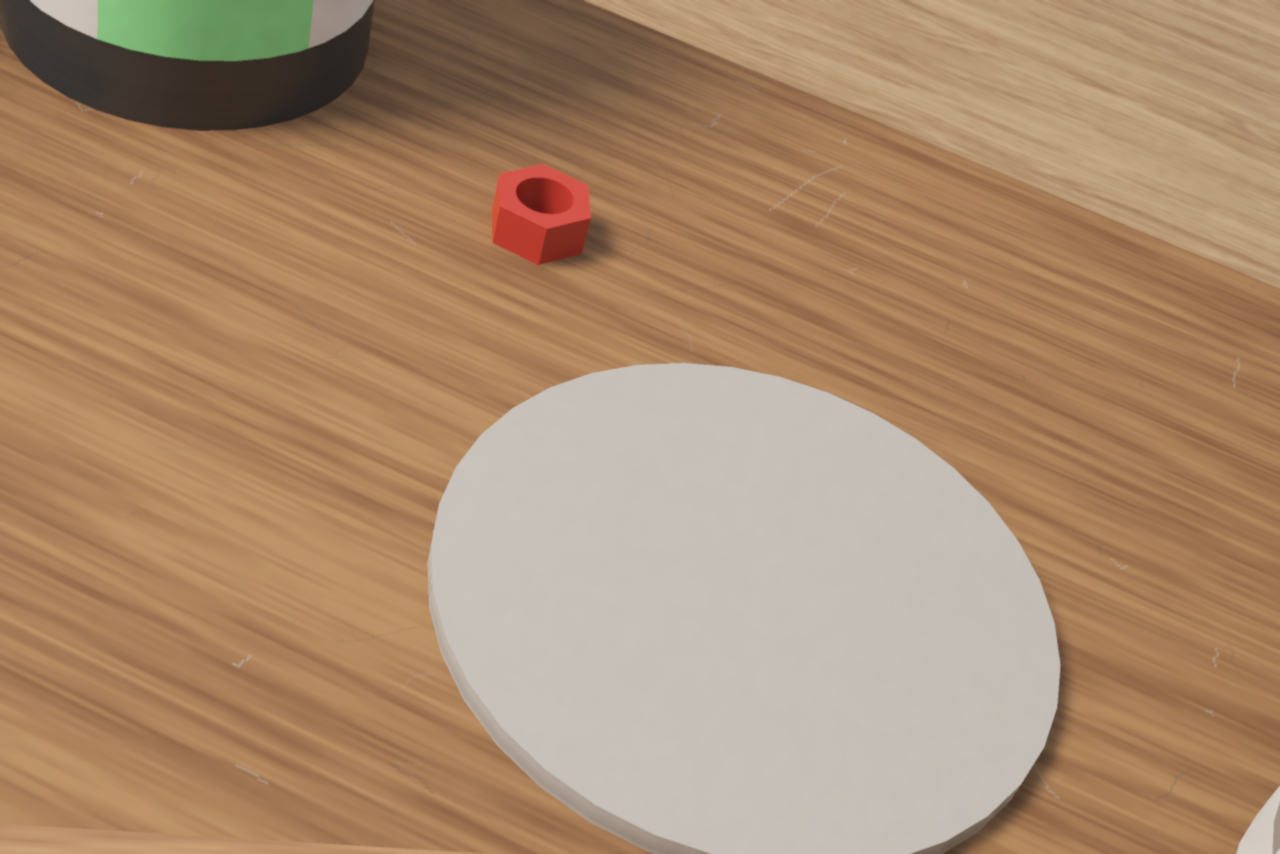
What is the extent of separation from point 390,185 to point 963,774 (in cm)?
14.7

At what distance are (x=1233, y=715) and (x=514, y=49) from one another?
18.8 centimetres

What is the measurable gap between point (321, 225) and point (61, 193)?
0.141 ft

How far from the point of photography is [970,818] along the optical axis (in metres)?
0.247

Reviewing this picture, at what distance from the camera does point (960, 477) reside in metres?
0.296

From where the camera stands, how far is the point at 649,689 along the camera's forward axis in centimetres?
25.1

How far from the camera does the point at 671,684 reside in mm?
252

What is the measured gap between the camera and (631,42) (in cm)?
37.6

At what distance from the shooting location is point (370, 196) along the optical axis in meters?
0.321

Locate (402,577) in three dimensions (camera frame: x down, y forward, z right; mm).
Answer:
(22, 261, -34)

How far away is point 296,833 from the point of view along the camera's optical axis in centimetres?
22.8

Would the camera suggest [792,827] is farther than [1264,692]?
No

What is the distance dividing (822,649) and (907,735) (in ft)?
0.058

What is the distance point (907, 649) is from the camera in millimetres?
266

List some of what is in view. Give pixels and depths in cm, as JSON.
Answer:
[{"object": "nut", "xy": [540, 214], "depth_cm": 31.4}]

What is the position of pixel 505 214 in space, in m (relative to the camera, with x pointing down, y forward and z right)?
(-0.037, 0.314, -0.023)

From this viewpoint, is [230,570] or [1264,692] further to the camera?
[1264,692]

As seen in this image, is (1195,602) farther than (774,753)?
Yes
